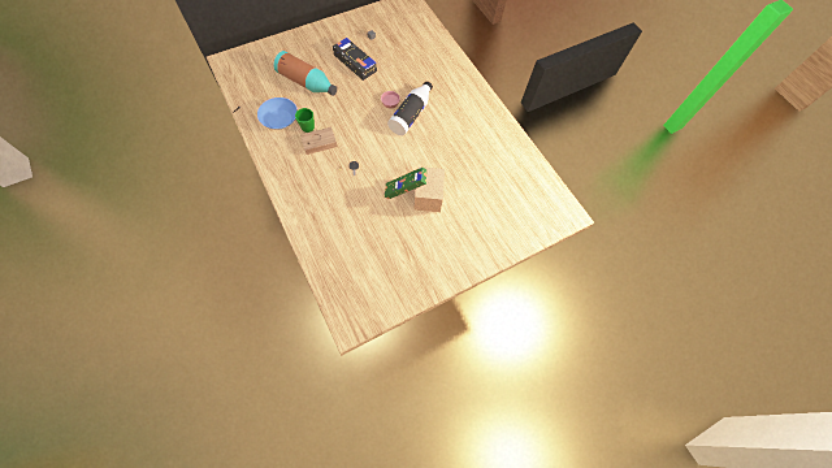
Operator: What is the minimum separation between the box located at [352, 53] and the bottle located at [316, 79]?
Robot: 8.9 centimetres.
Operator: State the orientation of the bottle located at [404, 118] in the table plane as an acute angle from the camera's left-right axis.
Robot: 60°.
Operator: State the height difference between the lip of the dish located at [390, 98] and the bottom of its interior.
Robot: 1.3 centimetres.
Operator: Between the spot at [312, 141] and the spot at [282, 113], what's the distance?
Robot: 15.1 centimetres.
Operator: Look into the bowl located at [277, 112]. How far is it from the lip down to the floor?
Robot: 2.7 centimetres.
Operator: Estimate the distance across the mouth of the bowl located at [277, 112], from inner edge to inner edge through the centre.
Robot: 11.0 centimetres.
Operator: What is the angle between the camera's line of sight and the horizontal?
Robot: 65°.
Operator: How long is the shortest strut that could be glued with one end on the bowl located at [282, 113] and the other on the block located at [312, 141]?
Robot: 4.4 centimetres.
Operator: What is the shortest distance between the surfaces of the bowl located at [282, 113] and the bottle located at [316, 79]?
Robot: 6.3 centimetres.
